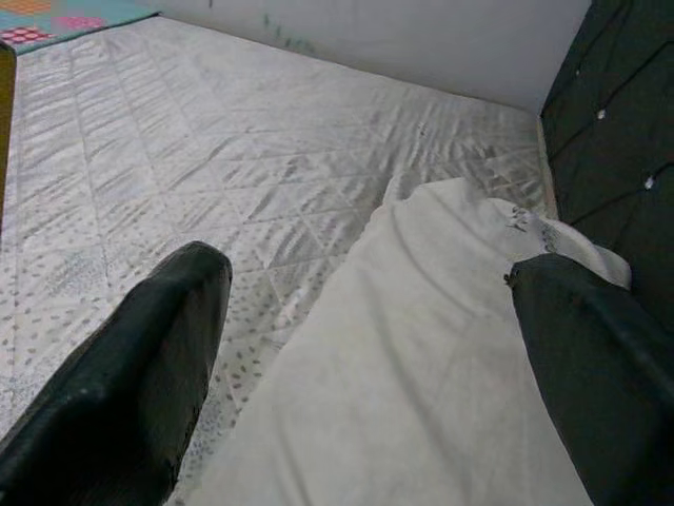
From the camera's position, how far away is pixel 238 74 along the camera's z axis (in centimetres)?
107.3

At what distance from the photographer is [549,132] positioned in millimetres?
998

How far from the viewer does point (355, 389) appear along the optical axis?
31.1 centimetres

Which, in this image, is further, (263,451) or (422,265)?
(422,265)

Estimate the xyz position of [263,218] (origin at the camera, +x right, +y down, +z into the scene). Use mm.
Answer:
(-117, -45, 665)

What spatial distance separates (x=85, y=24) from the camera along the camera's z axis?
46.53 inches

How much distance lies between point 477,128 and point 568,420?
1.031 meters

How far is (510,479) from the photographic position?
0.263m

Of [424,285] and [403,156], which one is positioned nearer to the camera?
[424,285]

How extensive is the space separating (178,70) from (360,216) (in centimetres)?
66.3

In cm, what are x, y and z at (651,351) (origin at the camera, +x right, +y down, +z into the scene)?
(4.6, 1.5, 6.4)

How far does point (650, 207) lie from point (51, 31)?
1.376 metres

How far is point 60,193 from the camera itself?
0.642 m

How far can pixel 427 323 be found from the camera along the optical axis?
350mm

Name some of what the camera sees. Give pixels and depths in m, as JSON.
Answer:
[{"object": "pillow", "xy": [441, 349], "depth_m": 0.329}]

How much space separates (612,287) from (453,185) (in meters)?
0.507

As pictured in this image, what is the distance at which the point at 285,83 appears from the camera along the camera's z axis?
3.510 feet

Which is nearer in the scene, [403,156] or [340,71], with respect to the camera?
[403,156]
